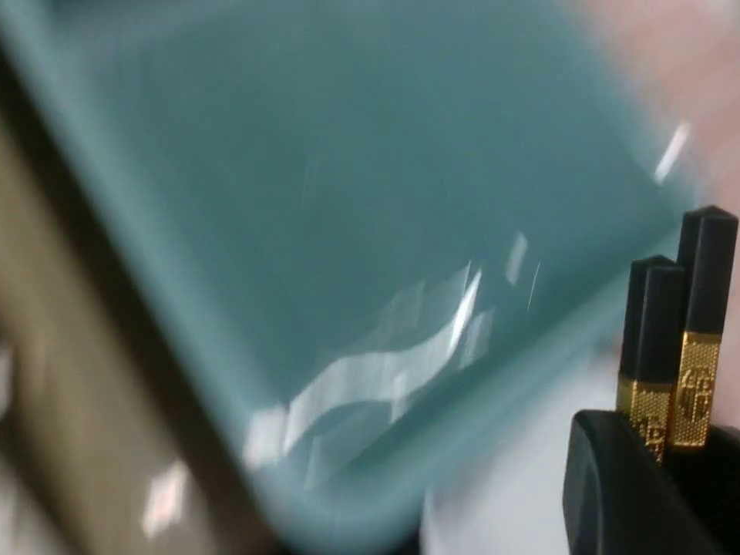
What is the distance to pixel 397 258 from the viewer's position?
38.0 cm

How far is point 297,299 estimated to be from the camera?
0.354 metres

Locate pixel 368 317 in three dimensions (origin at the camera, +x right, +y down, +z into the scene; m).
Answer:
(-0.001, 0.021, 0.360)

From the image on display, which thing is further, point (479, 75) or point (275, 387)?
point (479, 75)

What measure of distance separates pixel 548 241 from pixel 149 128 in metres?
0.222

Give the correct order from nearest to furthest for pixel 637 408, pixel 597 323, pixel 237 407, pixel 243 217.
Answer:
pixel 637 408 → pixel 237 407 → pixel 597 323 → pixel 243 217

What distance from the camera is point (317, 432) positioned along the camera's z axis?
320 millimetres

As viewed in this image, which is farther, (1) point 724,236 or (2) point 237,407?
(2) point 237,407

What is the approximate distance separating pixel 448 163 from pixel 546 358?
16.6 cm

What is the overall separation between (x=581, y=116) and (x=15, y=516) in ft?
1.046

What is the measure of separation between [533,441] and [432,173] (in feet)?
0.535

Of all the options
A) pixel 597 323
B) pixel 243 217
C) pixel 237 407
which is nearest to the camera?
pixel 237 407

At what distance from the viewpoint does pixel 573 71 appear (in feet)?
1.223

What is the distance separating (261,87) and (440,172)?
0.114 m

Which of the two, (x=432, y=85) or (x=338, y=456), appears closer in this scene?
(x=338, y=456)

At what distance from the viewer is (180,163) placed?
37.2cm

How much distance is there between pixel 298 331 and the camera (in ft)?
1.135

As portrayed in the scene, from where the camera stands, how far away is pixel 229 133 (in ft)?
1.274

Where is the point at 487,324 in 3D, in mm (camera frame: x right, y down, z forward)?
(62, 25, 364)

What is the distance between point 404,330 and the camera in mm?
360

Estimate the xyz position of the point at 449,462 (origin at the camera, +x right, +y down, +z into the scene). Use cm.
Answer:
(2.7, 6.4, 23.9)

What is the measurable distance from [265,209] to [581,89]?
0.182 m

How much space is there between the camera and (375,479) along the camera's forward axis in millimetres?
234
